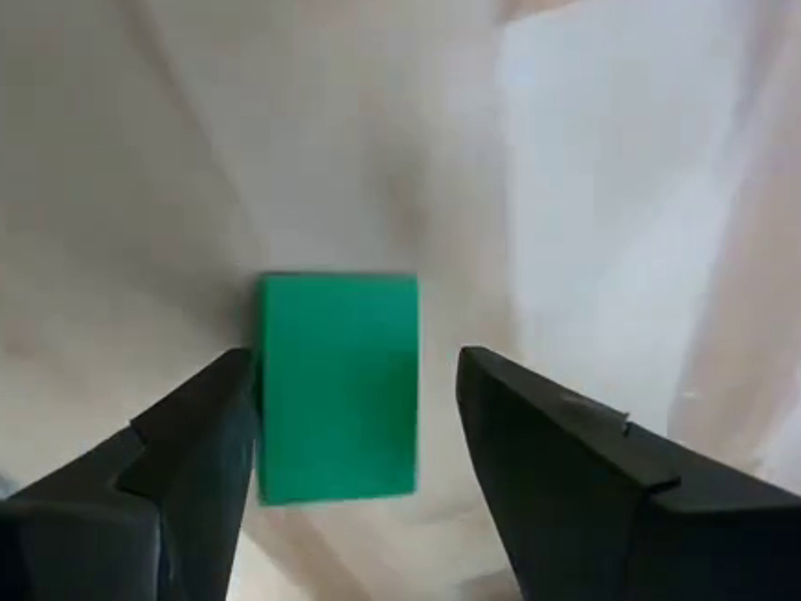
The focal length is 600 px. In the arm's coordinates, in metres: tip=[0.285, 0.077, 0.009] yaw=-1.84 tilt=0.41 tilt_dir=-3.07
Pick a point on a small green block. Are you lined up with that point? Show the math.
Small green block: pixel (338, 386)
Spot straight below the gripper: (366, 361)
Offset right in the image ≈ -0.006 m
Offset up in the image ≈ -0.004 m
Image right, in the arm's axes = (cos(yaw), sin(yaw)) = (cos(-1.84), sin(-1.84)) = (-0.266, -0.964)
Image up, in the arm's axes = (-sin(yaw), cos(yaw)) = (0.964, -0.266)
Move = offset right * image right + offset up * image up = -0.006 * (-0.266, -0.964) + (-0.004) * (0.964, -0.266) = (-0.002, 0.007) m
Goal = tip + move = (0.285, 0.077) + (-0.002, 0.007) = (0.283, 0.084) m
Distance to move = sqrt((-0.002)^2 + 0.007^2) = 0.007 m
Lined up (within 0.02 m)? 0.007 < 0.02, so yes
